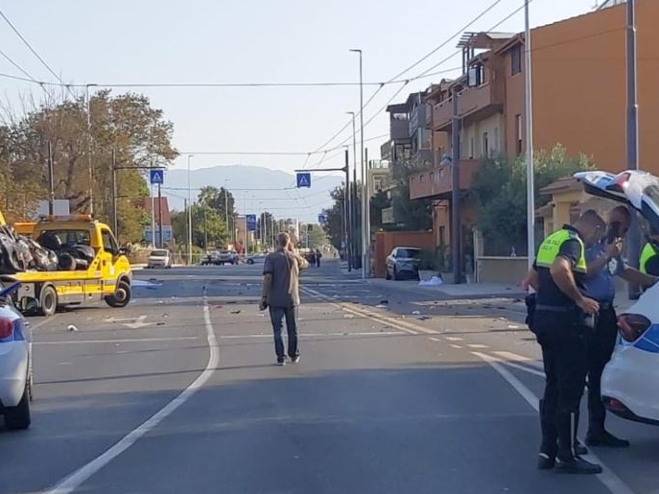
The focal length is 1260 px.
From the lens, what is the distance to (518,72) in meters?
49.7

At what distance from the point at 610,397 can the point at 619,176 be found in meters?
1.80

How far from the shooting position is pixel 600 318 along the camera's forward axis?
383 inches

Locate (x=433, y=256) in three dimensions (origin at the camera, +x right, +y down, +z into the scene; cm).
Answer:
(505, 47, 6131)

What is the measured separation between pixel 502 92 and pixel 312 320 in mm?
26481

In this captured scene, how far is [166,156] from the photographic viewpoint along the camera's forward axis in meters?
79.4

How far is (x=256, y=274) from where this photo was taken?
69.7m

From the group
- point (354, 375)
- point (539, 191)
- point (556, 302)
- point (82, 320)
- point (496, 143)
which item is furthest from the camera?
point (496, 143)

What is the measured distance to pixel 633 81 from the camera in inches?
1116

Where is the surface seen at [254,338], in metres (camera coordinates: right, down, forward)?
(-1.34, 1.64, 22.74)

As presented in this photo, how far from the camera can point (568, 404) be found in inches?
339

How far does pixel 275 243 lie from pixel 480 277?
33779 mm

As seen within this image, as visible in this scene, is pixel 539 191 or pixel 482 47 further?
pixel 482 47

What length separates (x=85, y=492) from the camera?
28.4 feet

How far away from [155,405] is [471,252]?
4216cm

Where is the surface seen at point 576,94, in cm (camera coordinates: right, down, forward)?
(959, -592, 4852)

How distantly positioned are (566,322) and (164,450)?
361 cm

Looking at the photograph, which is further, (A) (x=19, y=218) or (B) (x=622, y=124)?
(A) (x=19, y=218)

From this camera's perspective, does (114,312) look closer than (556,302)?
No

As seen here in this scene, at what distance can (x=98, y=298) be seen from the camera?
35258 mm

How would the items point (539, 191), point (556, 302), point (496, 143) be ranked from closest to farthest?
point (556, 302), point (539, 191), point (496, 143)

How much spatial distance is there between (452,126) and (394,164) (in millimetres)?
20261

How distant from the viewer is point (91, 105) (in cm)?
7390
